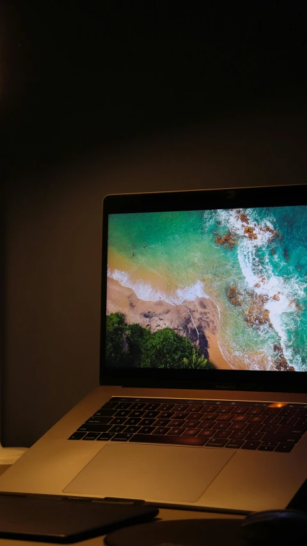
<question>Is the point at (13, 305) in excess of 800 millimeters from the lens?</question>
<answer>yep</answer>
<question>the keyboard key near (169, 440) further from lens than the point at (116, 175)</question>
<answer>nope</answer>
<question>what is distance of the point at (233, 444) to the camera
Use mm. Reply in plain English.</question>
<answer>In this image, the depth of the point at (233, 444) is roughly 1067 millimeters.</answer>
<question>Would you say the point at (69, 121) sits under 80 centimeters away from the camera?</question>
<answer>nope</answer>
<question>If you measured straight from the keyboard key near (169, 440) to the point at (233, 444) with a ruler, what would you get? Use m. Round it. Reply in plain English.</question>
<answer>From the keyboard key near (169, 440) to the point at (233, 444) it is 0.08 meters.</answer>
